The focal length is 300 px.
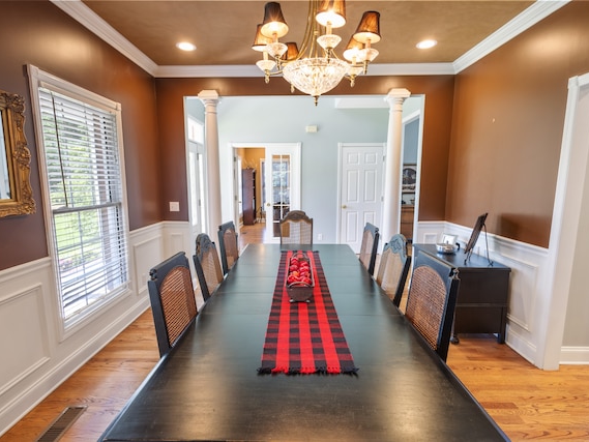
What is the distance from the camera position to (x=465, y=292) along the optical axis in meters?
2.49

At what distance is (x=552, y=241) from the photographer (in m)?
2.11

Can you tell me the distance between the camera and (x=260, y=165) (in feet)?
30.9

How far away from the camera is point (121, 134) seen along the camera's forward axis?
2.66 metres

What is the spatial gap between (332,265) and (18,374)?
2.10 meters

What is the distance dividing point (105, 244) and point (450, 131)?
12.2 ft

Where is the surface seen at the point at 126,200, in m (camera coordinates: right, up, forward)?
(-1.58, 0.19, 2.73)

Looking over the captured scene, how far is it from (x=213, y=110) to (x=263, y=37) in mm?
2027

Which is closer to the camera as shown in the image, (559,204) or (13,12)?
(13,12)

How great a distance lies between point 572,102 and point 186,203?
3531 millimetres

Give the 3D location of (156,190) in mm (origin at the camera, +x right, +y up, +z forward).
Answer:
(-1606, 350, 3395)

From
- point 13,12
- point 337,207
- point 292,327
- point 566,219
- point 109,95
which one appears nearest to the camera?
point 292,327

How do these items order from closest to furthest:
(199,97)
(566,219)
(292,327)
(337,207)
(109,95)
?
(292,327) < (566,219) < (109,95) < (199,97) < (337,207)

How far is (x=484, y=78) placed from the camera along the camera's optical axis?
2827 millimetres

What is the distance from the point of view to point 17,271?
1666 millimetres

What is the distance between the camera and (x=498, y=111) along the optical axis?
2636 mm

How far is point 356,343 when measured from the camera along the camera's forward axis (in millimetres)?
1250

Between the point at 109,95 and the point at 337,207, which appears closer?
the point at 109,95

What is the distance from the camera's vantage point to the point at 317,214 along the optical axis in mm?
5582

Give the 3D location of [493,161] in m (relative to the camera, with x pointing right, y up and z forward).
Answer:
(1.78, 0.53, 2.70)

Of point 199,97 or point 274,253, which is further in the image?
point 199,97

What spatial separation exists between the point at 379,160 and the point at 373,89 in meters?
2.22

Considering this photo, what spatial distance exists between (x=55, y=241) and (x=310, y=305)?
1.76m
